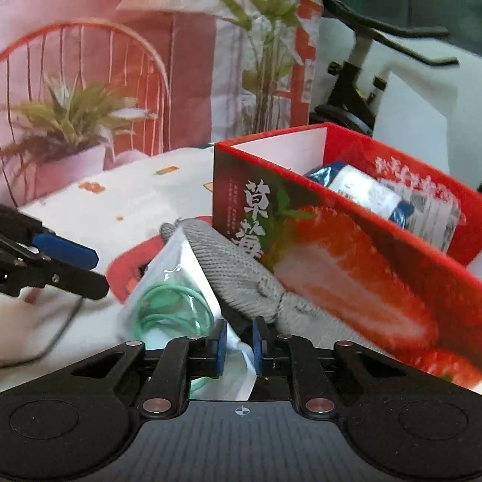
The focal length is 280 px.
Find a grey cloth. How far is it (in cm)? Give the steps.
Pixel: (236, 277)
Opposite edges: (251, 318), (278, 281)
Size in pixels = √((278 - 251)² + (318 - 281)²) = 46 px
True size ≈ 4.1 cm
Depth = focal length · true size / size in pixels = 280 · 4.1 / 46 = 25.0 cm
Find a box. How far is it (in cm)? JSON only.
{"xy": [452, 313], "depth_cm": 14.1}
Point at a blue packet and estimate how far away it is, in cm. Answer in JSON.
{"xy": [341, 178], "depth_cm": 34.2}
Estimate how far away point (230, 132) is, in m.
0.653
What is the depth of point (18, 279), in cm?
11.2
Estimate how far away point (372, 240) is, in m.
0.170
